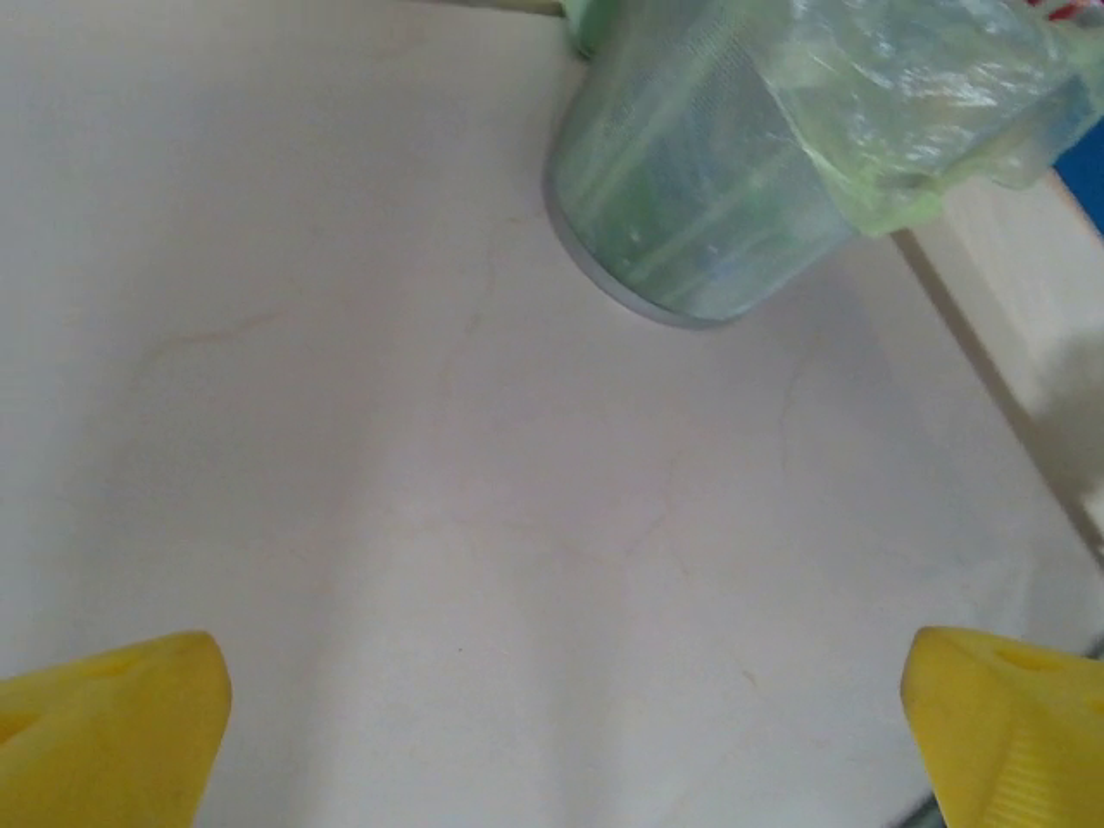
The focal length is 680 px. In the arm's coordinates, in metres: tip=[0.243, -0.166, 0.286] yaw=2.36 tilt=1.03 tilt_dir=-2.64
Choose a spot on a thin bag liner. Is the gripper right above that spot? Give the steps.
Thin bag liner: pixel (913, 104)
Spot straight below the gripper: (317, 755)
Offset right in the picture ≈ 0.195 m
Offset up in the picture ≈ 0.263 m
Picture right, in the arm's axes = (cos(yaw), sin(yaw)) = (cos(2.36), sin(2.36)) = (-0.710, 0.704)
Picture up, in the arm's axes = (-sin(yaw), cos(yaw)) = (-0.704, -0.710)
Move = offset right · picture right + offset up · picture up = 0.195 · (-0.710, 0.704) + 0.263 · (-0.704, -0.710) = (-0.324, -0.049) m
Goal = tip + move = (0.243, -0.166) + (-0.324, -0.049) = (-0.081, -0.215) m
Length of the move = √((-0.324)² + (-0.049)²) = 0.328 m
Lined up (within 0.02 m)? 0.328 ≥ 0.02, so no
